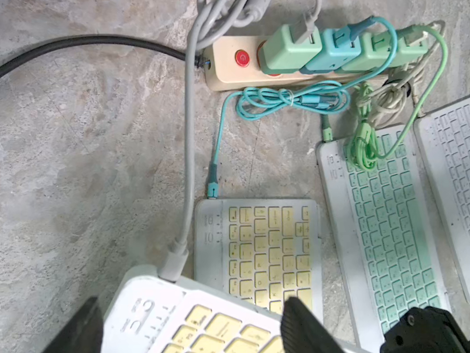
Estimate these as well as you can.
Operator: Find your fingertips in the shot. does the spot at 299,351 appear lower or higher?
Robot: lower
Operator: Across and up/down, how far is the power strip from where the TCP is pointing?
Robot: right: 1.7 in, up: 0.4 in
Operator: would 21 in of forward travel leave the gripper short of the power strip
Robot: nope
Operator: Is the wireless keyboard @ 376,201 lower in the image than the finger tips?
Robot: nope
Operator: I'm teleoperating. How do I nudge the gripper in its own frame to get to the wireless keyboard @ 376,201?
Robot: right: 9.1 in, down: 5.5 in, forward: 9.1 in
